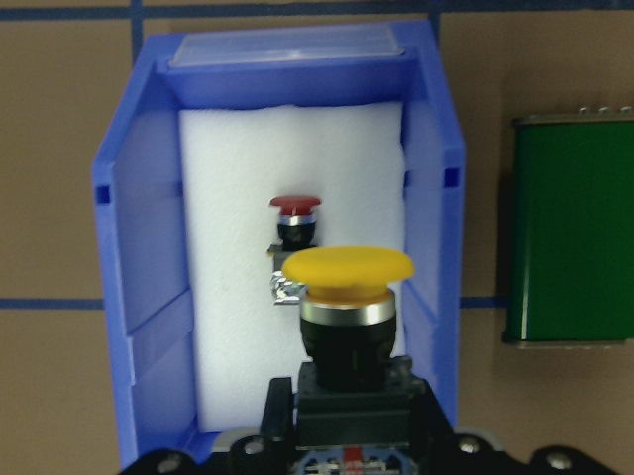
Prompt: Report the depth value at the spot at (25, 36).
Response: The camera is 14.8 inches from the spot at (25, 36).

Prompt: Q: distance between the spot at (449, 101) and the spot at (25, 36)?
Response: Just about 13.6 inches.

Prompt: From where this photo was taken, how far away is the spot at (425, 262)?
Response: Approximately 11.3 inches.

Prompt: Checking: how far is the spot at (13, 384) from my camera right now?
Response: It's 16.4 inches away.

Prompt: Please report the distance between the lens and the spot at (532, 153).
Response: The camera is 12.3 inches from the spot at (532, 153).

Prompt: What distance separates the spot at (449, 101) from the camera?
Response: 10.5 inches or so.

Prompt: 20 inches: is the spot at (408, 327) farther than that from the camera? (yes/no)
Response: No.

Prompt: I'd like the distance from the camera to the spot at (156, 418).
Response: Somewhere near 11.8 inches.

